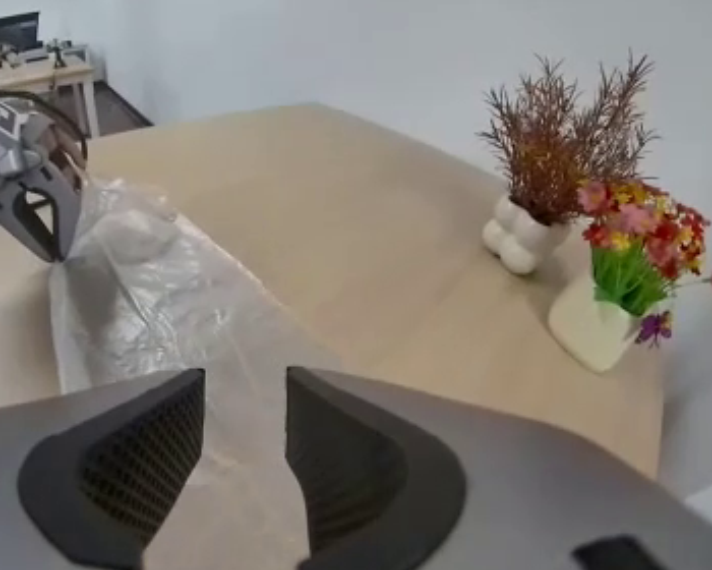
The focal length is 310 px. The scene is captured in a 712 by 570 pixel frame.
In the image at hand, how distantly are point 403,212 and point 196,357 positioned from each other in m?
0.374

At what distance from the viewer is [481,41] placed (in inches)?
23.07

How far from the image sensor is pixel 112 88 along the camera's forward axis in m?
2.194

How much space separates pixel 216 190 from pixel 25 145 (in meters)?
0.284

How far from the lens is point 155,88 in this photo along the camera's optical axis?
1573 mm

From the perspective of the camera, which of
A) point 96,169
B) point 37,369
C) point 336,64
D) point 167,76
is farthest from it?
point 167,76

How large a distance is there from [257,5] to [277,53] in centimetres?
23.7

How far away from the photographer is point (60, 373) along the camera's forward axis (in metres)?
0.180

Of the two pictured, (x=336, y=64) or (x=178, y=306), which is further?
(x=336, y=64)

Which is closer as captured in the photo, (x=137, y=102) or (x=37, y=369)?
(x=37, y=369)

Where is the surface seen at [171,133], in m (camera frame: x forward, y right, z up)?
(0.530, -0.393, 0.328)

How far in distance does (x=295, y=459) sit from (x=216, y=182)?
44.0 cm

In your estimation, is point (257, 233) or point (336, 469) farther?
point (257, 233)

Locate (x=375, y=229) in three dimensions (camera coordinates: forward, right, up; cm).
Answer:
(44.4, 2.9, 7.8)

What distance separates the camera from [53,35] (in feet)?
5.826

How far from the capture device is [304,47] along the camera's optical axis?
83.1cm

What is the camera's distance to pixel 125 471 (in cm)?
6.1

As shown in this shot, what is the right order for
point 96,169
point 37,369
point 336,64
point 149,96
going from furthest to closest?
point 149,96
point 336,64
point 96,169
point 37,369

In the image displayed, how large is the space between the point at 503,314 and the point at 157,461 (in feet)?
1.252

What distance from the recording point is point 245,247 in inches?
13.75

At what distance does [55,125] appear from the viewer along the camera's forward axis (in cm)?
18.7

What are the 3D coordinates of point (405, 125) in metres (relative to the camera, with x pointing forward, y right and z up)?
(0.796, 0.158, 0.426)

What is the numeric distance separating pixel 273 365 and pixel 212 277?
0.387 feet
